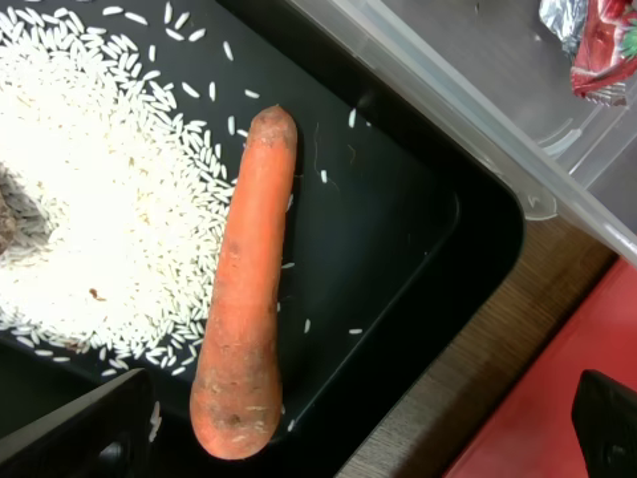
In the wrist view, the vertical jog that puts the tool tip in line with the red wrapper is 6.9 cm up.
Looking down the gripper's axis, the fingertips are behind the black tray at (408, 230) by 10.8 cm.
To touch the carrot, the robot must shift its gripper 5.2 cm to the left, 5.7 cm down and 5.5 cm forward.
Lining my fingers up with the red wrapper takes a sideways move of 9.3 cm to the right.
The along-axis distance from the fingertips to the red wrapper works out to 10.2 cm.
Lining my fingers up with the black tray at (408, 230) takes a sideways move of 1.8 cm to the right.
